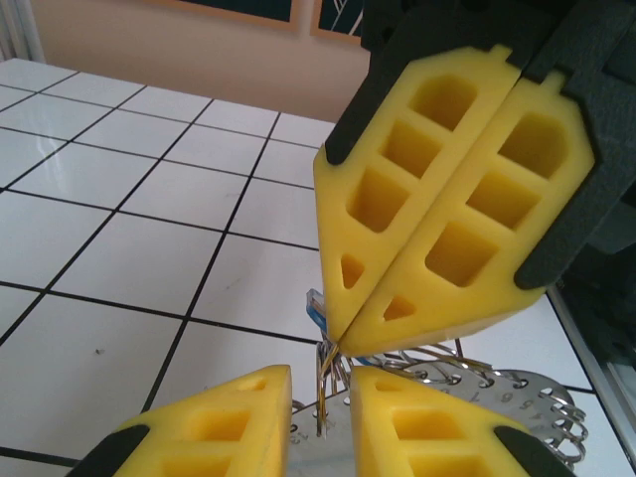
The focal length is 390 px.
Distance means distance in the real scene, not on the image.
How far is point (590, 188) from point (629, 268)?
1.144 feet

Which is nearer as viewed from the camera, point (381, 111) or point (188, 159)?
point (381, 111)

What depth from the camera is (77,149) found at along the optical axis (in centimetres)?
41.4

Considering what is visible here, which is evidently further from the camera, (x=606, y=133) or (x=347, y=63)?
(x=347, y=63)

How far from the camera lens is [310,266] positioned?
0.34 m

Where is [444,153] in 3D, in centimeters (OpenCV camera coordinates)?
(2.4, -1.7, 7.4)

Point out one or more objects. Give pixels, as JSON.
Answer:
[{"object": "keyring", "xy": [517, 396]}]

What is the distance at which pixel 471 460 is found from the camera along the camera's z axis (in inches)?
2.31

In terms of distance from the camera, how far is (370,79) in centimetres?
8.0

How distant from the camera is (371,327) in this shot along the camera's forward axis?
3.00 inches

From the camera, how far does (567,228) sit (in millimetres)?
68

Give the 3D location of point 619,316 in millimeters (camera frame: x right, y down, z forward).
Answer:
(267, 67, 342)

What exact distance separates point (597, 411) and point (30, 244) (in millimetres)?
435

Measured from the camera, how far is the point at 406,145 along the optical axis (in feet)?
0.26

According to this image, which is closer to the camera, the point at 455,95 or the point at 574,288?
the point at 455,95

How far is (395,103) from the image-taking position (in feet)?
0.26

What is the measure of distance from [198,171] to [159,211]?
0.08 m

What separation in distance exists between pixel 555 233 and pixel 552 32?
0.04 meters
